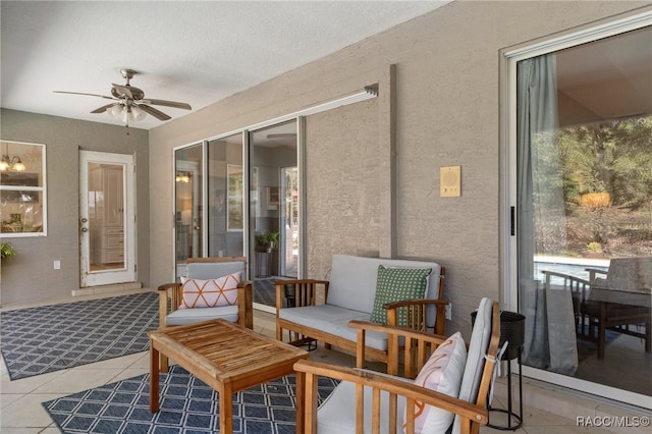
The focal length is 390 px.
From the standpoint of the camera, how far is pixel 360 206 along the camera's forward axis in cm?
357

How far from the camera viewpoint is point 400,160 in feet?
10.5

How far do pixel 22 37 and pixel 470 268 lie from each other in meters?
4.04

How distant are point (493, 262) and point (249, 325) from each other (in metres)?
2.04

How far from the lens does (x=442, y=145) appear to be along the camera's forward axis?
9.57 feet

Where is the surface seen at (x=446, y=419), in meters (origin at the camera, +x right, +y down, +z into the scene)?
(0.42, 0.71, 1.37)

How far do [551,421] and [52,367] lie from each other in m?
3.62

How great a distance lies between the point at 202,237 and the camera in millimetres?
5641

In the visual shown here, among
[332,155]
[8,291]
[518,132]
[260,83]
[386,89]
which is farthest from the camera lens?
[8,291]

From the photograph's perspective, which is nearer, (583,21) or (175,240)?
(583,21)

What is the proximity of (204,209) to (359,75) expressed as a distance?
316cm

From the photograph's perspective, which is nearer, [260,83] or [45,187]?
[260,83]

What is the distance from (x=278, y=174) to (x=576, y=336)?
315cm

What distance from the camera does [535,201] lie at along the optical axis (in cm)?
257

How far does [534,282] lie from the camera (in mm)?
2566

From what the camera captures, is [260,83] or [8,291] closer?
[260,83]

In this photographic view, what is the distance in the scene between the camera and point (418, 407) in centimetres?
144

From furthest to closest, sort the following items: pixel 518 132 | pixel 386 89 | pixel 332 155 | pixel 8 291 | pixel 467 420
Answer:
pixel 8 291 → pixel 332 155 → pixel 386 89 → pixel 518 132 → pixel 467 420

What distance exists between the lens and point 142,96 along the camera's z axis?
3.94m

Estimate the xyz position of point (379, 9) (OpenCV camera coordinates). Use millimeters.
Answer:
(403, -1563, 2947)

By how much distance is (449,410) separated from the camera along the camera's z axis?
1.26m

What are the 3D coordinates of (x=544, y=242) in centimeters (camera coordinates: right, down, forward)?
(141, 17, 253)

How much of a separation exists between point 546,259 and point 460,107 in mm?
1188
